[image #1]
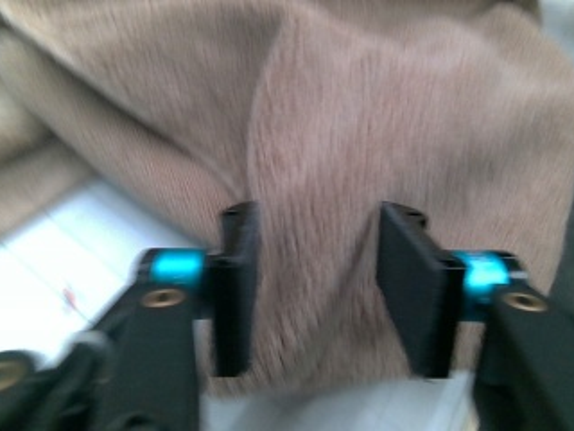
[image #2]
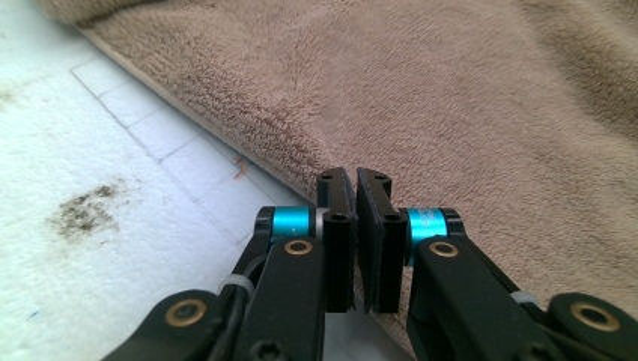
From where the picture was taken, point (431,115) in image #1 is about 0.130 meters away.
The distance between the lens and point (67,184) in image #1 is 0.172 meters.
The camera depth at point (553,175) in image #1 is 0.145 meters.
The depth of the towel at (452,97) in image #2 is 0.161 meters.
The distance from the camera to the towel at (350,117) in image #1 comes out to 0.122 meters.
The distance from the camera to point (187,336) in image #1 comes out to 0.061 meters.
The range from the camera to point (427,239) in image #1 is 0.086 meters.
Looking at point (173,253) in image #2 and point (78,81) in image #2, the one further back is point (78,81) in image #2.
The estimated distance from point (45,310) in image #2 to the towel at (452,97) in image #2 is 0.180 meters.
